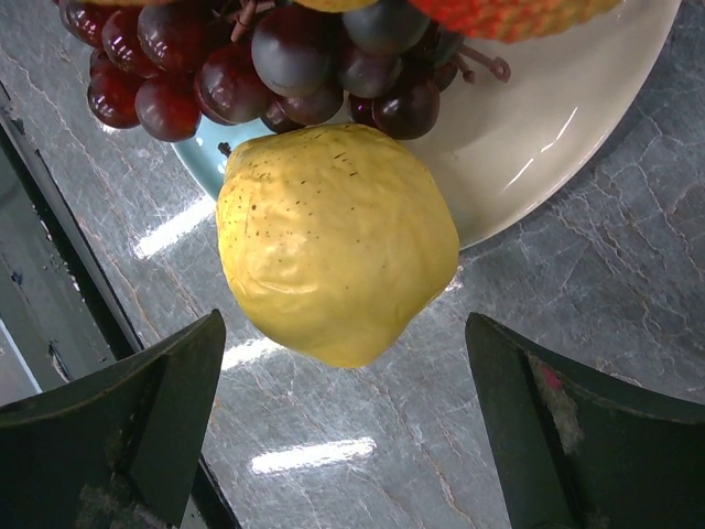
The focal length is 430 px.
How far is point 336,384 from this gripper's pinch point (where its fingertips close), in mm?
84

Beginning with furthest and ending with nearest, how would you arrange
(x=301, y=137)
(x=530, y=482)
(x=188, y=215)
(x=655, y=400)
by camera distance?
(x=188, y=215)
(x=301, y=137)
(x=530, y=482)
(x=655, y=400)

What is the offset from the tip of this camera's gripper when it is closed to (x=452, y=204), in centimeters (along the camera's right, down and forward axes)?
(4.0, -4.4, 1.3)

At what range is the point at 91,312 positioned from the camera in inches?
11.90

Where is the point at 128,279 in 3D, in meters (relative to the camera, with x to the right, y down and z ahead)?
(-0.142, 0.009, 0.274)

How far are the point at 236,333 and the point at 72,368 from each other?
0.175 metres

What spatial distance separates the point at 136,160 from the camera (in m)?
0.240

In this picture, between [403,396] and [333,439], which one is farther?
[333,439]

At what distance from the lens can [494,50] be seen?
141 millimetres

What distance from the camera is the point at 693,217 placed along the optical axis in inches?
5.43

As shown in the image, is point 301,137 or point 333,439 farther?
point 333,439

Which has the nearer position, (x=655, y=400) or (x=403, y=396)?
(x=655, y=400)

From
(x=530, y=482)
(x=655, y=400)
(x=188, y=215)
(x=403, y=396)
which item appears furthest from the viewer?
(x=188, y=215)

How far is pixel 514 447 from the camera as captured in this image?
107 millimetres

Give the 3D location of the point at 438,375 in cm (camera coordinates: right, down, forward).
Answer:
(4.0, 5.0, 19.5)

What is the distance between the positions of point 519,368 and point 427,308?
85 millimetres

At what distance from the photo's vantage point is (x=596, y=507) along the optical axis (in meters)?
0.073

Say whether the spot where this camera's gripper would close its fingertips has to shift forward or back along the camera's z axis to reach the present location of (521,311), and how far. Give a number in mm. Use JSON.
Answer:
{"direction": "forward", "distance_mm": 22}

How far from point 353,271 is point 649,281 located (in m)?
0.111

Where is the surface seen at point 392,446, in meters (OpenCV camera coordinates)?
(0.021, 0.092, 0.219)

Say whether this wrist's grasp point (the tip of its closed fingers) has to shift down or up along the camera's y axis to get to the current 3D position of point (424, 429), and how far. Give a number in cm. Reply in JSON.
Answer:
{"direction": "down", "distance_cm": 5.8}

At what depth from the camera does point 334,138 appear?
0.120m

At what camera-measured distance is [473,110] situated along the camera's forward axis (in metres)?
0.149

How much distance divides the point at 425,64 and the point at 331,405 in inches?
6.81

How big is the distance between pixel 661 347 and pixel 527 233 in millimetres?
62

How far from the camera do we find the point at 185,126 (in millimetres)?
140

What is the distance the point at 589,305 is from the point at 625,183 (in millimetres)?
45
